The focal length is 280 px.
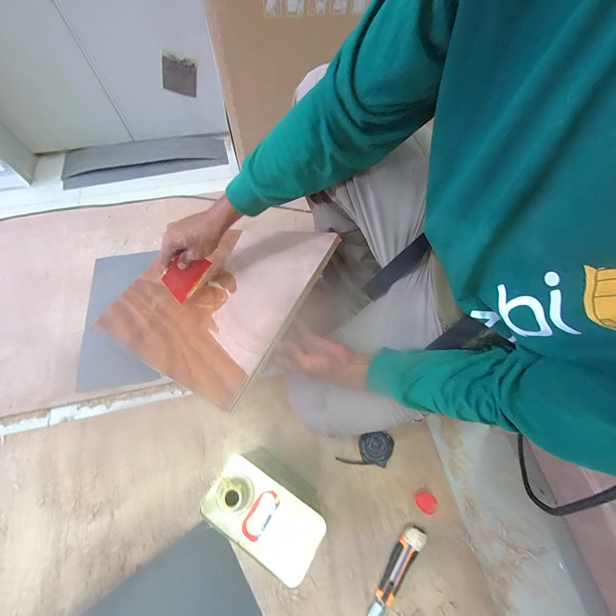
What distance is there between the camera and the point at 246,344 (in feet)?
1.489

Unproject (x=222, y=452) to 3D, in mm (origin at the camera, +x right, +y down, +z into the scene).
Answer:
(-195, 328, 630)

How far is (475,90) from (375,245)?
0.254 meters

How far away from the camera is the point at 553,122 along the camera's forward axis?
0.653ft

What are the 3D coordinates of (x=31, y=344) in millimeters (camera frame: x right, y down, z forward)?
(-710, 93, 712)

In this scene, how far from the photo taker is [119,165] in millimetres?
945

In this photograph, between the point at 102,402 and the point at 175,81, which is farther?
the point at 175,81

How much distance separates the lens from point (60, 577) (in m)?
0.535

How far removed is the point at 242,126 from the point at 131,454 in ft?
2.865

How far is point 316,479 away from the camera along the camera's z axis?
2.020ft

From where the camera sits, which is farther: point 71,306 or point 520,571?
point 71,306

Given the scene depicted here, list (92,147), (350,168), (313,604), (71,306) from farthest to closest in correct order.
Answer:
(92,147) → (71,306) → (313,604) → (350,168)

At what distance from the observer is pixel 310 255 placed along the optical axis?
52.1 centimetres

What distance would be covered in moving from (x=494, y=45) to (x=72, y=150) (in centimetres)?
127.3

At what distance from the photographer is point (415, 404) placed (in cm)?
42.7

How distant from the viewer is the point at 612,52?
0.530ft

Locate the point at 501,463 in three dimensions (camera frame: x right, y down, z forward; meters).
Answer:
(0.444, 0.357, 0.634)

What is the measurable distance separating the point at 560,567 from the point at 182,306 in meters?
0.934

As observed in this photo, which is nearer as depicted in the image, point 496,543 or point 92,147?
point 496,543

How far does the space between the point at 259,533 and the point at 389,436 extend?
1.166 feet

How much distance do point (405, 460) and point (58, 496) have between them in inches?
29.59

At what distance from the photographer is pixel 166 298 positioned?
2.068 feet

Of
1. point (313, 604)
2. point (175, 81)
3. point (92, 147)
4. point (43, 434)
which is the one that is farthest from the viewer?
point (92, 147)
